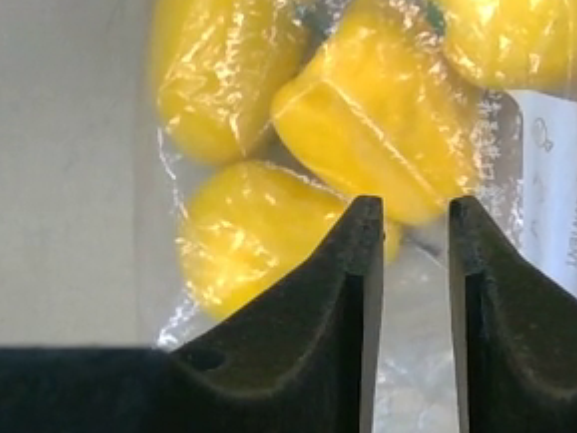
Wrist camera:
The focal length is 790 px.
Prompt: Is point x=538, y=184 less than 0.6m out from the lens? Return a boolean.
Response: true

Prompt: Give me the range from the camera to point x=130, y=186. Answer in a sentence.
Response: It's about 0.408m away.

Prompt: From point x=562, y=80, how far is point x=436, y=370? Tell me briefly.
Response: roughly 0.166m

Prompt: Camera distance of point x=436, y=370? Tell me briefly.
Response: Around 0.372m.

Prompt: So which is further, point x=76, y=168 or point x=562, y=80? Answer in a sentence.
Response: The farther one is point x=76, y=168.

Prompt: Does point x=350, y=300 appear deeper in the image than point x=394, y=336? Return a boolean.
Response: false

